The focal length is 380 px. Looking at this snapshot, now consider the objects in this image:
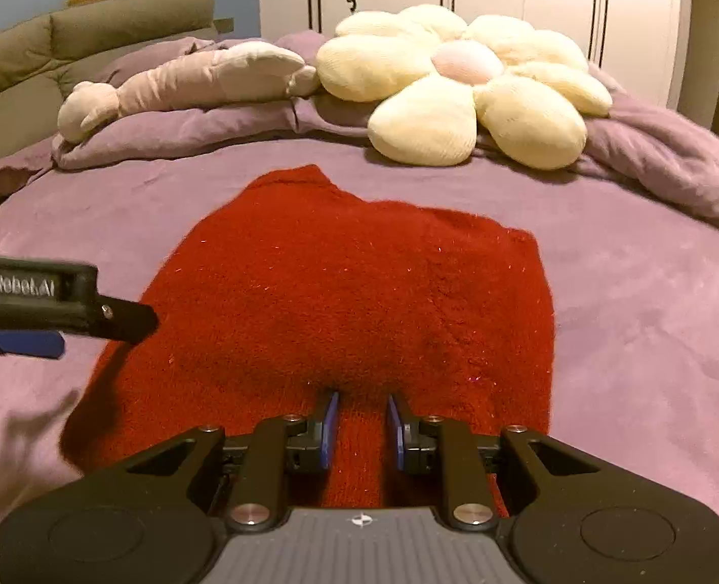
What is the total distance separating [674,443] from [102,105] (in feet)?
3.358

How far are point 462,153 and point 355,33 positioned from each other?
33.4 cm

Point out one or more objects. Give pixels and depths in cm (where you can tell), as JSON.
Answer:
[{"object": "long pale plush toy", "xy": [194, 78], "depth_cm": 60.3}, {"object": "cream flower-shaped pillow", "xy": [457, 89], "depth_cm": 52.7}, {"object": "bunched purple duvet", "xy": [661, 159], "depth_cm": 42.6}, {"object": "sweater", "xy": [356, 275]}]

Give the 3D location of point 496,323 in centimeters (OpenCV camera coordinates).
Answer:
(6.5, 1.5, 17.2)

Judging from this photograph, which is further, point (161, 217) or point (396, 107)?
point (396, 107)

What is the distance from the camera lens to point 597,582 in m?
0.033

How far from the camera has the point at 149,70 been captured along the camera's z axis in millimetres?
653

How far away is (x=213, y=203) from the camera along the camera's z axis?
44.4 cm

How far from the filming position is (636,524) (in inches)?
1.65

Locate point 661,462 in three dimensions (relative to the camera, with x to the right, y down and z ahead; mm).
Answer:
(190, 103, 162)

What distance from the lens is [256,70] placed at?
56.5 centimetres

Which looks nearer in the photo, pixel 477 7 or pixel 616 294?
pixel 616 294

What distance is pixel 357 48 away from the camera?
1.764ft

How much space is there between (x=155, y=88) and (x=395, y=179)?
583mm

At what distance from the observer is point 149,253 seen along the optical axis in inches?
14.18

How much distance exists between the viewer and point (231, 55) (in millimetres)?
564

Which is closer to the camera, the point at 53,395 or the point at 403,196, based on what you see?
the point at 53,395

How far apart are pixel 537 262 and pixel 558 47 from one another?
0.625 meters
